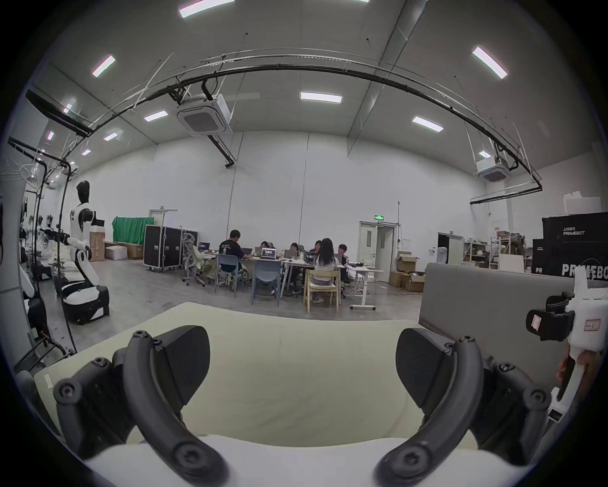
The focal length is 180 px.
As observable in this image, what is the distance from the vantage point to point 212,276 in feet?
12.573

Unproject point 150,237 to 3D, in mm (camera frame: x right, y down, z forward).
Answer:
(-4260, -210, 3816)

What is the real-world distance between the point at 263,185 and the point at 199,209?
8.369 ft

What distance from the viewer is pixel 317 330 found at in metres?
1.142

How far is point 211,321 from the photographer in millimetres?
1054

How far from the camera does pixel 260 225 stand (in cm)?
591.6

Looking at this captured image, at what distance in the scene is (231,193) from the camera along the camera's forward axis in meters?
5.912

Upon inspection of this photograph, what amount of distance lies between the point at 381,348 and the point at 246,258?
2.970 metres

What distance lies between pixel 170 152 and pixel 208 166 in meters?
2.443

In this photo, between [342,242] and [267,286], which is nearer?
[267,286]

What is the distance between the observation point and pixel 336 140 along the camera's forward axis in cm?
605.2

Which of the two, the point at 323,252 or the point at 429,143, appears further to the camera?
the point at 429,143

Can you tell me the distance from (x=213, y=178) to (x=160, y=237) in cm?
311.4

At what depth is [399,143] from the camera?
19.125 feet

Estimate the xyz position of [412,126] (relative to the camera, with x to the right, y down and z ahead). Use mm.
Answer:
(3714, -4086, 4606)

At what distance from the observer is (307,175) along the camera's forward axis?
599.5 centimetres

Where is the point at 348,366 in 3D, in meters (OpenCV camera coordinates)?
(0.212, 0.585, 0.726)

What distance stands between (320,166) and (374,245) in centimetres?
341.9

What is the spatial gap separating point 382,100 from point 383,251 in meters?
5.198

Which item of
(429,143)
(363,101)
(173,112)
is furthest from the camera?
(429,143)

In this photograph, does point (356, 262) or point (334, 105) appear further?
point (356, 262)

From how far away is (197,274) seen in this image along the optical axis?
3.711 meters

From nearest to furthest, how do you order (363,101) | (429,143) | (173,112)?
1. (173,112)
2. (363,101)
3. (429,143)
